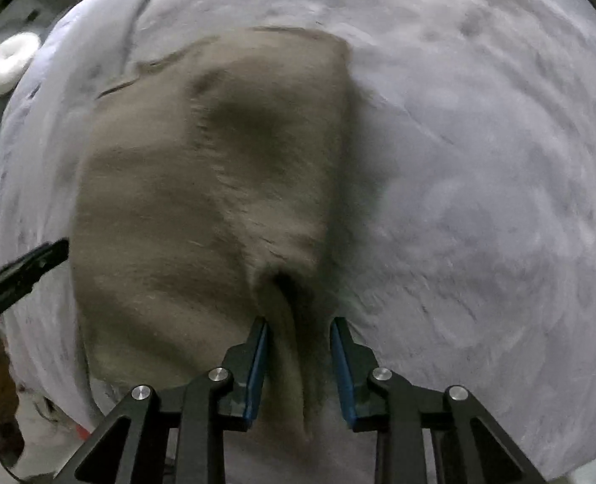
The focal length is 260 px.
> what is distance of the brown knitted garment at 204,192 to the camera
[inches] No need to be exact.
Maybe 5 in.
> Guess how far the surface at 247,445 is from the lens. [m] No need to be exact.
It's about 0.14 m away.
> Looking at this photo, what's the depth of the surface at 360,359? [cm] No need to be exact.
The surface at 360,359 sits about 8 cm away.
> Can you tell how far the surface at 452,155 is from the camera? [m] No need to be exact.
That's 0.12 m.
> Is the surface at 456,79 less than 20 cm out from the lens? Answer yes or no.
Yes.
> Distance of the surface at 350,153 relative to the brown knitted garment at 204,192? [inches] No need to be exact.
Just about 3 in.
